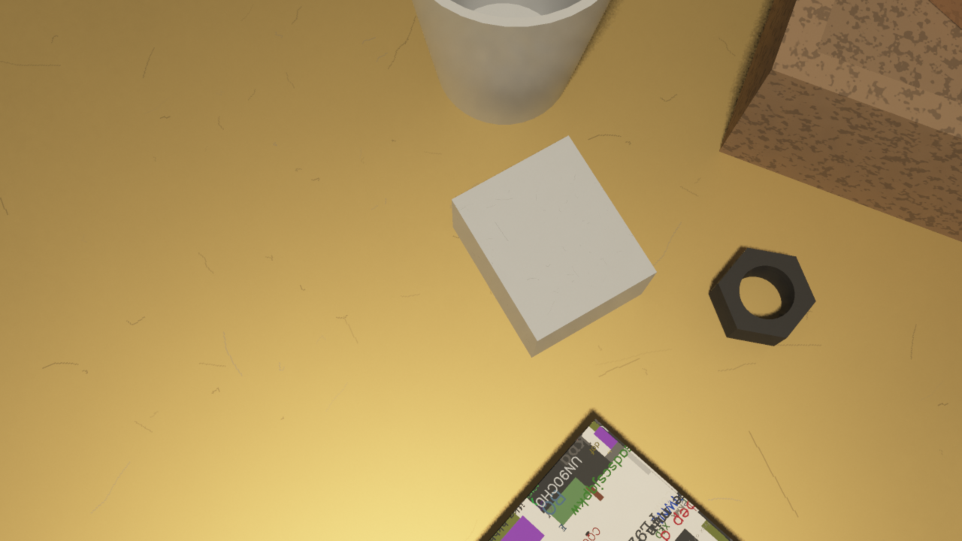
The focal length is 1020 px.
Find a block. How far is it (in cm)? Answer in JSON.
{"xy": [551, 246], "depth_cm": 37.0}
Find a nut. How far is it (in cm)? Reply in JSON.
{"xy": [786, 285], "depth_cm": 39.2}
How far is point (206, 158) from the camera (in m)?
0.41
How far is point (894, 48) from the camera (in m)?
0.43
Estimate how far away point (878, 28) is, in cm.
42.9
